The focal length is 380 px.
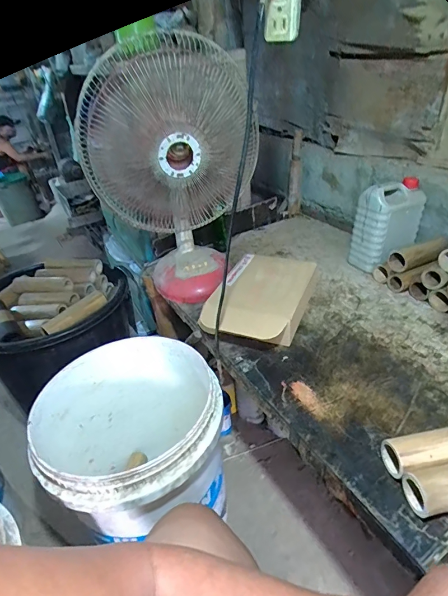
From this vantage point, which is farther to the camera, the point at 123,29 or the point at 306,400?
the point at 123,29

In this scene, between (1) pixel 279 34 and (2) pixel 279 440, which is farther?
(2) pixel 279 440

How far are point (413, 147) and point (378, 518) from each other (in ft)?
3.235

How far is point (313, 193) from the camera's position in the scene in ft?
4.786

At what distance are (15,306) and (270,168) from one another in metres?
1.194

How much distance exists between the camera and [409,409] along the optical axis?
664 millimetres

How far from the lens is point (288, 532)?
3.328 ft

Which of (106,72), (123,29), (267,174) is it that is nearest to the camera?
(106,72)

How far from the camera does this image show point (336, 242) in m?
1.232

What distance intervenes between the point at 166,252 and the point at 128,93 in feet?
1.628

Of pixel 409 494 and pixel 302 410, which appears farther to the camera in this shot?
pixel 302 410

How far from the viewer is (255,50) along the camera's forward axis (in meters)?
1.286

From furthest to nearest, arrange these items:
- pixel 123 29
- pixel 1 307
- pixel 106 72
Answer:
1. pixel 1 307
2. pixel 123 29
3. pixel 106 72

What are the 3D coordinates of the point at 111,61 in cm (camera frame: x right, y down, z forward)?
(-21.4, -45.1, 71.5)

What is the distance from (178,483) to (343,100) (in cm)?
120.9

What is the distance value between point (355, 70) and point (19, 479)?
5.467ft

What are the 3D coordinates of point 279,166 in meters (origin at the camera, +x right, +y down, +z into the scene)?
(0.251, -0.598, 1.711)

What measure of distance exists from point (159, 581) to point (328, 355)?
565 mm

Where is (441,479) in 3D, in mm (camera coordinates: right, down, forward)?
(290, 243, 502)

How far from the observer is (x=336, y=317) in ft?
2.975

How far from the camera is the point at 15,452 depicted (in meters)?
1.302

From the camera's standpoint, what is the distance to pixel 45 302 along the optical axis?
1115mm

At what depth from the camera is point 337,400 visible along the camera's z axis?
69.7 centimetres
